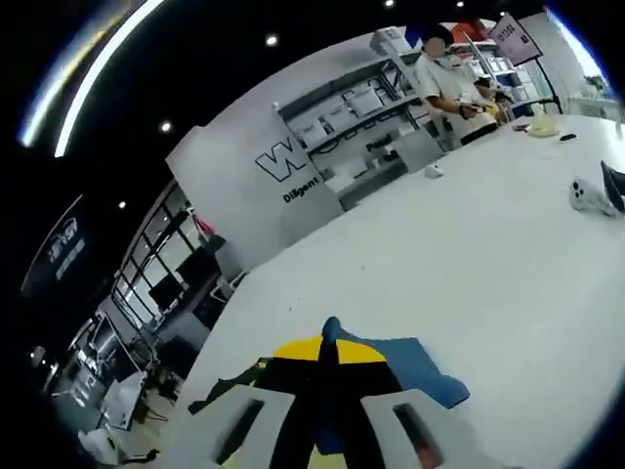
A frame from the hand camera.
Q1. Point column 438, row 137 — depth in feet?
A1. 5.7

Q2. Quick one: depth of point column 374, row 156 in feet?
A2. 8.1

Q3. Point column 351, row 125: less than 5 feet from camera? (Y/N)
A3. N

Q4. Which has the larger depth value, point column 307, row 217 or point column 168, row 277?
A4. point column 168, row 277

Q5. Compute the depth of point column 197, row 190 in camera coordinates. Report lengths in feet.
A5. 7.9

